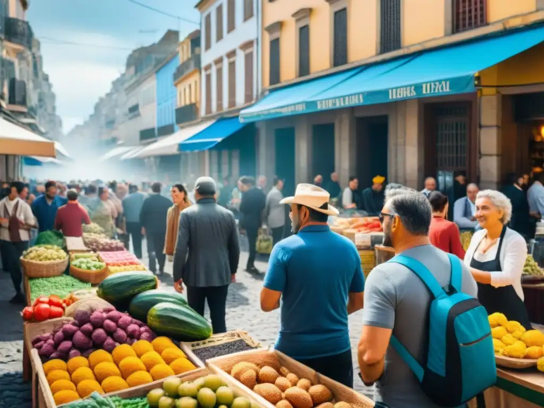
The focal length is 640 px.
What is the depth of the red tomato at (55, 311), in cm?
599.2
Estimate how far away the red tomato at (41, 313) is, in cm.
587.1
